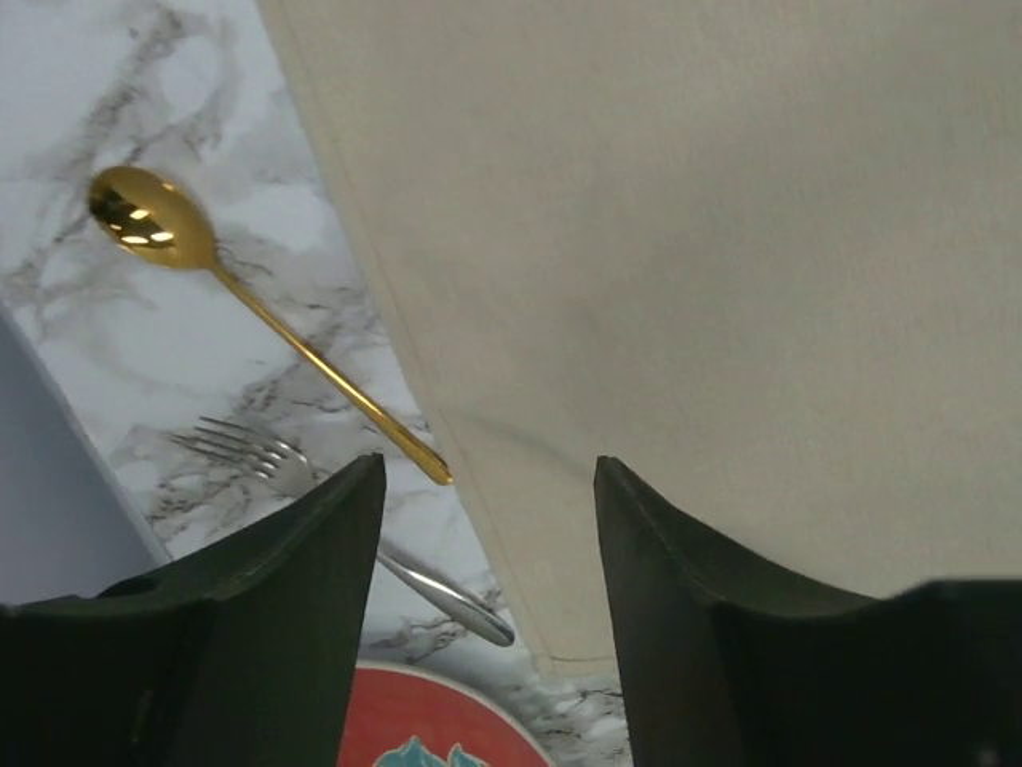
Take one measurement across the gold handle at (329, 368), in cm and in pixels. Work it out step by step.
Real span ≈ 15.1 cm
Opposite edges: (219, 265), (450, 481)
Apparent span = √((450 - 219)² + (481 - 265)²) = 316 px
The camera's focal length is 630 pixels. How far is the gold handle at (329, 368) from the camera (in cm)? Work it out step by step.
Distance = focal length × real span / apparent span = 630 × 15.1 / 316 = 30.1 cm
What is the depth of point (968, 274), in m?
0.252
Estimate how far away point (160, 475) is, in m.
0.335
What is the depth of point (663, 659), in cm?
8.4
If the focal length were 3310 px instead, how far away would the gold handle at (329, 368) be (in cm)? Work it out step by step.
Distance = focal length × real span / apparent span = 3310 × 15.1 / 316 = 158.2 cm
